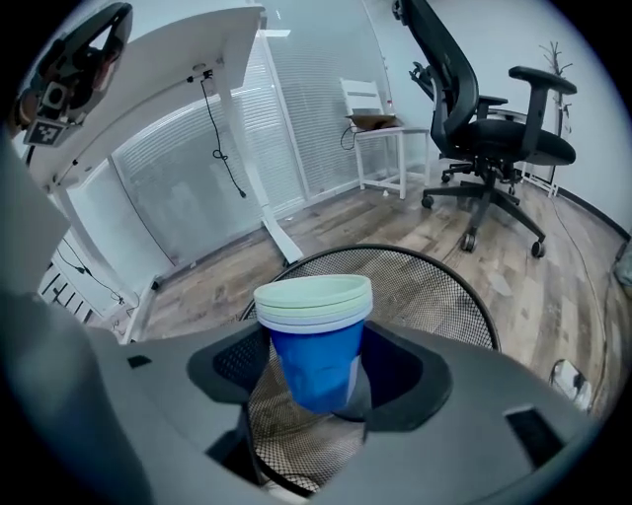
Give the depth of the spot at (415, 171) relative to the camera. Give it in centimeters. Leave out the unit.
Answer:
132.0
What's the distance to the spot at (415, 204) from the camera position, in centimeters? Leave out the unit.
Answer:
74.4
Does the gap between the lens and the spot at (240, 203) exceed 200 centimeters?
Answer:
no
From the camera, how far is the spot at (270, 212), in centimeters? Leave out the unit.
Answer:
66.8
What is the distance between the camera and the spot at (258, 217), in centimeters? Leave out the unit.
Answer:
96.8
